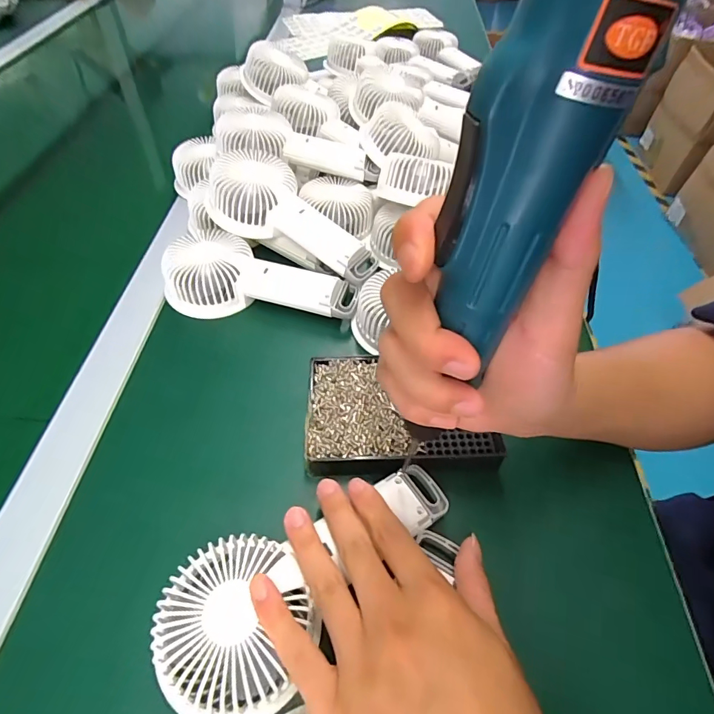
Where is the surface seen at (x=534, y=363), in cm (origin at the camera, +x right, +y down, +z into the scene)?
(7.3, 0.3, 17.5)

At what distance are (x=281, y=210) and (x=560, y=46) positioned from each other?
0.309 m

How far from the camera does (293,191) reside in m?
0.403

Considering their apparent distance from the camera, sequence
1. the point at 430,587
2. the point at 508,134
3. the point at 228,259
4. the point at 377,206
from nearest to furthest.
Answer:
the point at 508,134 → the point at 430,587 → the point at 228,259 → the point at 377,206

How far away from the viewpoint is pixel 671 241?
1.554m

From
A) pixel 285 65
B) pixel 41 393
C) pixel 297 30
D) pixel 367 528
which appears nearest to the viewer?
pixel 367 528

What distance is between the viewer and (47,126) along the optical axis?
3.149 ft

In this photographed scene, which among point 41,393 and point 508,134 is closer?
point 508,134

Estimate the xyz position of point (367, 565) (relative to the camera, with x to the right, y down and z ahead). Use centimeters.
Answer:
(0.5, 10.8, 22.1)

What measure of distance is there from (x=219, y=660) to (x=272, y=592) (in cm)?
3.9

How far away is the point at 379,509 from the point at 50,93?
116.4 cm

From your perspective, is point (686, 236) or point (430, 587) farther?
point (686, 236)

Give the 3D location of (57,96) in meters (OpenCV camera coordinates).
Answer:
(-0.657, -0.572, 0.938)

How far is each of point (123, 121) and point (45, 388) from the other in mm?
668

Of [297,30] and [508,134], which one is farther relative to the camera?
[297,30]

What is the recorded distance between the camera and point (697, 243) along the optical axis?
145.1cm

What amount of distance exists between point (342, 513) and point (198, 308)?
234 mm

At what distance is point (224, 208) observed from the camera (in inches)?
15.55

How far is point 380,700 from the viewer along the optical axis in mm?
176

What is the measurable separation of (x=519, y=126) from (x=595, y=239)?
52 mm

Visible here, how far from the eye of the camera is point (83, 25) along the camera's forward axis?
88.8 centimetres

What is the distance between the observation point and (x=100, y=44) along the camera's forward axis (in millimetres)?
934

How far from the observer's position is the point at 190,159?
0.473 metres
